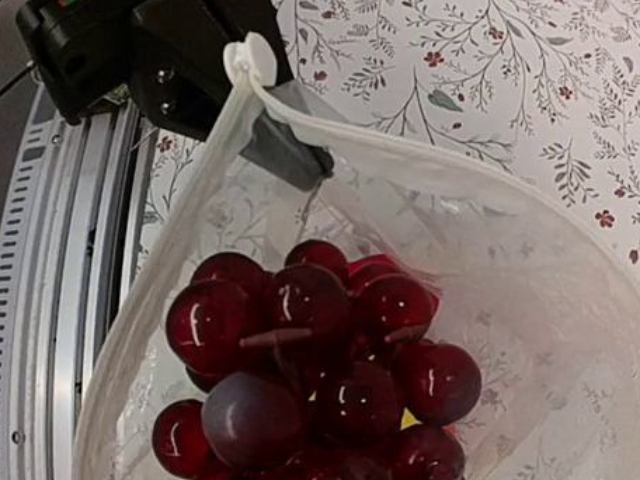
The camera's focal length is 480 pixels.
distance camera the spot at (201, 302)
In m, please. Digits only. 0.099
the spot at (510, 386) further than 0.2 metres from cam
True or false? True
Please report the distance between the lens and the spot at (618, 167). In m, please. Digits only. 0.354
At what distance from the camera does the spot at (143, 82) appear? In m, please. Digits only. 0.157
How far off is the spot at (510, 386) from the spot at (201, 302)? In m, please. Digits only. 0.273
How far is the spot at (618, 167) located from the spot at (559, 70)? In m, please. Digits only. 0.111
